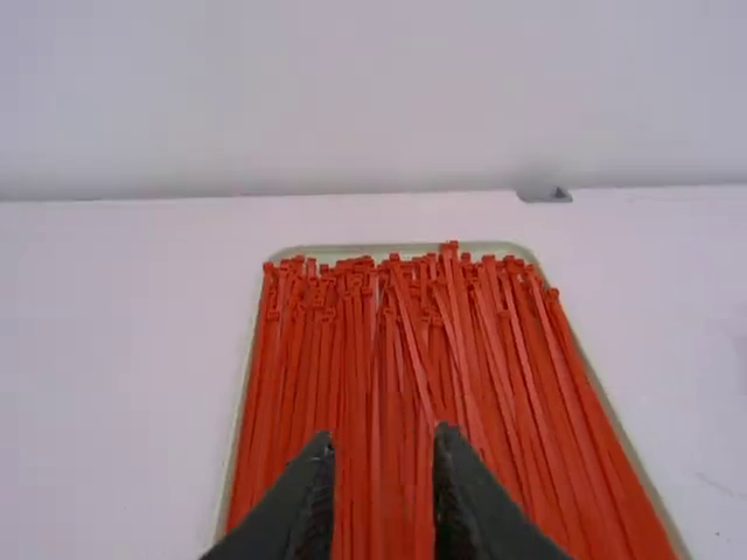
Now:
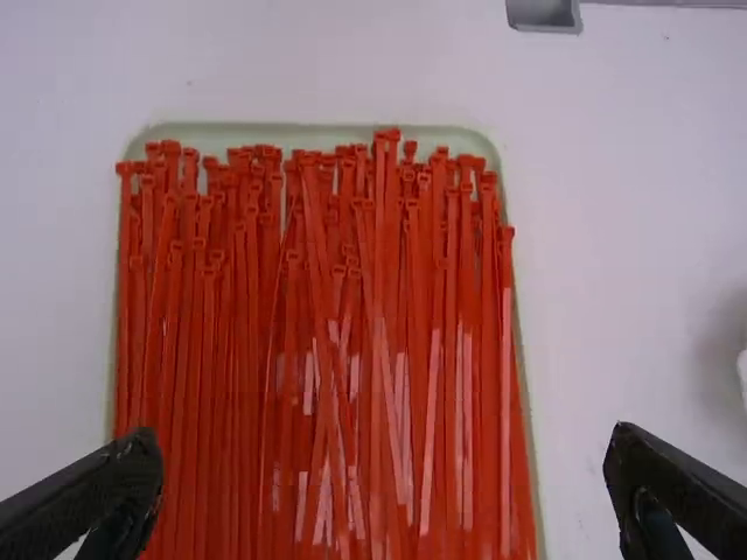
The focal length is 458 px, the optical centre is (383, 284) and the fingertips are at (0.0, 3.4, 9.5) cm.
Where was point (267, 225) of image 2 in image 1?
[368, 295]
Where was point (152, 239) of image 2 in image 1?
[283, 304]
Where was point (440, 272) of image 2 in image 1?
[505, 319]
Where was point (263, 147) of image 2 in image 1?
[361, 258]
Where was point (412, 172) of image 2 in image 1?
[470, 266]
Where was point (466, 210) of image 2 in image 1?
[516, 284]
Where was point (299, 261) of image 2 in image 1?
[393, 314]
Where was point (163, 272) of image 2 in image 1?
[291, 321]
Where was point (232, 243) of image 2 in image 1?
[342, 305]
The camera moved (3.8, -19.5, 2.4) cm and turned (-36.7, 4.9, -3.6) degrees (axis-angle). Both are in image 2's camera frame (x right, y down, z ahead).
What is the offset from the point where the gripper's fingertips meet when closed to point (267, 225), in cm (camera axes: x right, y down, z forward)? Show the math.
Same point in image 1: (368, 295)
Lens distortion: small
Corrected for the turn = (368, 295) rotated by (36.7, -4.9, 3.6) degrees = (329, -45)
Disparity in y = -45 − 225 = -270 px
Pixels from centre = -45 − 284 = -329 px
Depth = (focal length × move down − pixels from centre × move ahead) ÷ disparity = (458 × (-19.5) − (-329) × 2.4) ÷ (-270) = (-8931 − (-789.6)) ÷ (-270) = -8141.4 ÷ (-270) = 30.2 cm
Right of the camera = (x − centre x) × depth ÷ focal length = (267 − 383) × 30.2 ÷ 458 = -7.6 cm
Down from the camera = (y − centre y) × depth ÷ focal length = (225 − 284) × 30.2 ÷ 458 = -3.9 cm
Offset = (right, down, depth) − fingertips = (-7.6, -3.9, 30.2) − (0.0, 3.4, 9.5) = (-7.6, -7.3, 20.7) cm
Is that point where the fingertips would close? no
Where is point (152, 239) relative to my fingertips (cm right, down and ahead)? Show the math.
Same point in image 1: (283, 304)
Lens distortion: small
Corrected for the turn = (283, 304) rotated by (36.7, -4.9, 3.6) degrees = (223, -42)
Disparity in y = -42 − 239 = -281 px
Pixels from centre = -42 − 284 = -326 px
Depth = (focal length × move down − pixels from centre × move ahead) ÷ disparity = (458 × (-19.5) − (-326) × 2.4) ÷ (-281) = (-8931 − (-782.4)) ÷ (-281) = -8148.6 ÷ (-281) = 29.0 cm
Right of the camera ≈ -14.8 cm
Down from the camera ≈ -2.9 cm
Offset = (right, down, depth) − fingertips = (-14.8, -2.9, 29.0) − (0.0, 3.4, 9.5) = (-14.8, -6.3, 19.5) cm
Is that point where the fingertips would close? no
